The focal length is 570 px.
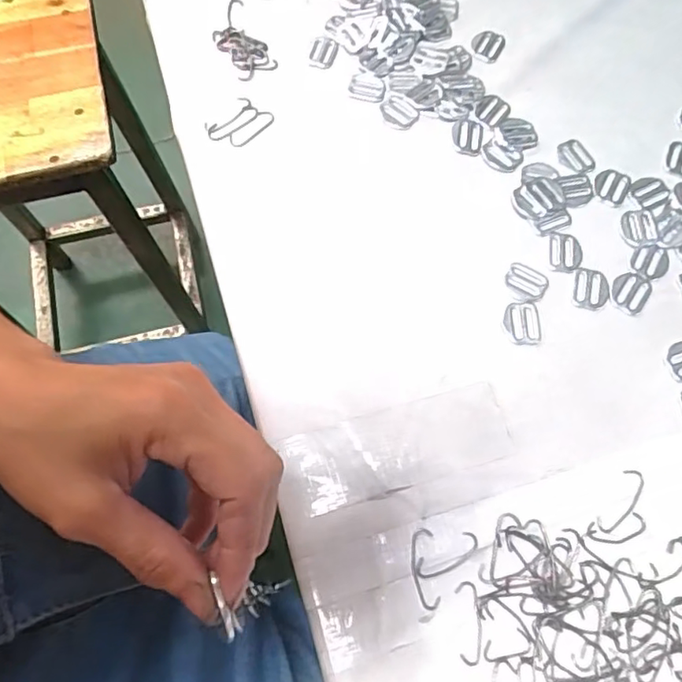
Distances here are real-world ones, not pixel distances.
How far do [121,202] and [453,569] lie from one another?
0.56 metres

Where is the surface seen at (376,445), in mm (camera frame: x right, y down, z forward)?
(21, 61, 331)

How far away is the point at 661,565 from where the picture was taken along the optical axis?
0.31 metres

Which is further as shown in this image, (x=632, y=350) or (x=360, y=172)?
(x=360, y=172)

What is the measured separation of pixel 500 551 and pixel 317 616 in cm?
10.4

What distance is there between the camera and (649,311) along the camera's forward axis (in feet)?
1.21

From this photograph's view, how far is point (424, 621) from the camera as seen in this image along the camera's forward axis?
0.30m

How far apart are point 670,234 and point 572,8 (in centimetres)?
22.3

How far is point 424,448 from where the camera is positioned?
0.33 meters

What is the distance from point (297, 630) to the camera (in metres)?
0.48

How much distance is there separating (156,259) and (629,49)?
592 mm

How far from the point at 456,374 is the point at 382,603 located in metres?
0.14

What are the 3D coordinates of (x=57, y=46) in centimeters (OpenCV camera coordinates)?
(-32.7, -34.1, 65.8)

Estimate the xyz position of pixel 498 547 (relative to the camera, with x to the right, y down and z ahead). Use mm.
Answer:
(87, 113, 312)

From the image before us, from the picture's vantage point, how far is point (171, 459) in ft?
0.62

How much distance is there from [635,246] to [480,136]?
0.13 meters

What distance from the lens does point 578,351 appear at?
35.8 centimetres

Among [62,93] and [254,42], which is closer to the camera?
[254,42]

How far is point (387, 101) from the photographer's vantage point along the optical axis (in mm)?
426

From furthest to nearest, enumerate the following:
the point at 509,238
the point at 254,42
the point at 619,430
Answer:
the point at 254,42, the point at 509,238, the point at 619,430

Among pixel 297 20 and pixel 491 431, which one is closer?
pixel 491 431

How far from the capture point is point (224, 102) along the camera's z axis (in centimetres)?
41.1

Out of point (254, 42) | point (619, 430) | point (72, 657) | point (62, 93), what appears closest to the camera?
point (72, 657)
